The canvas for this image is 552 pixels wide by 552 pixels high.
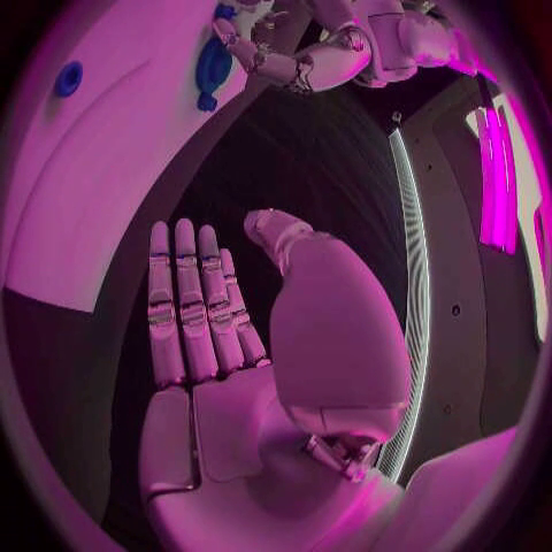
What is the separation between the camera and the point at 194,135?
6.65 inches
